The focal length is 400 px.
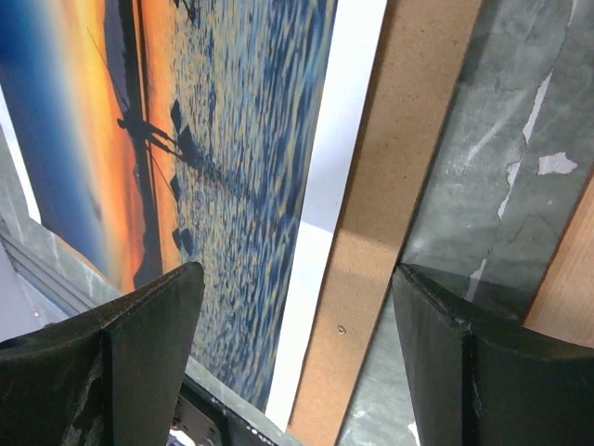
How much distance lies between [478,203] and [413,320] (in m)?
0.041

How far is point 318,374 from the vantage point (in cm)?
20.9

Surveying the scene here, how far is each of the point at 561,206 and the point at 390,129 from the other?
0.053 metres

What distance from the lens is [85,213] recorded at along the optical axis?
12.07 inches

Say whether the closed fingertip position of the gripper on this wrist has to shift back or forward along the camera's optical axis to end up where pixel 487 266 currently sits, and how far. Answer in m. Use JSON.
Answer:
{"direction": "back", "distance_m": 0.021}

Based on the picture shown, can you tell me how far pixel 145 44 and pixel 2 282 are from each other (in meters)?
0.511

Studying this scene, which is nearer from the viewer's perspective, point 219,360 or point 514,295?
point 514,295

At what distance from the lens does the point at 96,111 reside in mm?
230

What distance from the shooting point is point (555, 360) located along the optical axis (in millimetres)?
48

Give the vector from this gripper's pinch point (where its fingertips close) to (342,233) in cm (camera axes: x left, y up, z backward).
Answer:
(-1.7, 1.4, -0.7)

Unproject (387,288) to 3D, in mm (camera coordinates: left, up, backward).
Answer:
(-36, -26, -157)

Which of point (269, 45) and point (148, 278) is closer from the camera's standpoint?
point (269, 45)

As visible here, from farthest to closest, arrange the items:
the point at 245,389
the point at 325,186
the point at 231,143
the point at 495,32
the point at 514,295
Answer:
the point at 245,389
the point at 231,143
the point at 325,186
the point at 514,295
the point at 495,32

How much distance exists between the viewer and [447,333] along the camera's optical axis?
86mm

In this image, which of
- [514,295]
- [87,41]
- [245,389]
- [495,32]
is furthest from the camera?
[245,389]

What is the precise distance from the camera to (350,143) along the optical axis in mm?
136

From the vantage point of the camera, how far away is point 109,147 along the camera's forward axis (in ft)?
0.783

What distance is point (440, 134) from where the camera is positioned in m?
0.118

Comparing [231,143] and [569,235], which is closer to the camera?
[569,235]

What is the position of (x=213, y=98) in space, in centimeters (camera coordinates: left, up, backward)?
(3.4, 5.1, -16.7)

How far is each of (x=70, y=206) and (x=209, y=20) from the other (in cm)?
23.2

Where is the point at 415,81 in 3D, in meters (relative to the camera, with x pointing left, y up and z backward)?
(-0.034, 0.041, -0.115)

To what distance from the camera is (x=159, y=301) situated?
0.355 ft

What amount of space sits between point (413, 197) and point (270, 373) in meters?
0.153

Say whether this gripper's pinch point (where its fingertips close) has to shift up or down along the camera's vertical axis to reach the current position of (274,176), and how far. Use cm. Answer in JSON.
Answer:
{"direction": "up", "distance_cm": 3.7}

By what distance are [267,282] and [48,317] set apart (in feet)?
1.586

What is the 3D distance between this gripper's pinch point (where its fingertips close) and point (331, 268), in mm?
23
